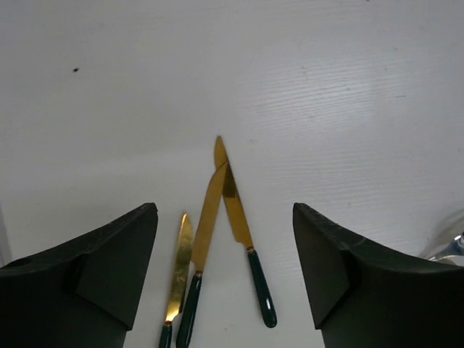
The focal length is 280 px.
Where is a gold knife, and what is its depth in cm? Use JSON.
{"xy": [234, 206], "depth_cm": 27.6}
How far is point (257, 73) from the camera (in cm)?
26.3
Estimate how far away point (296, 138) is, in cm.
27.1
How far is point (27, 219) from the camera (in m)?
0.27
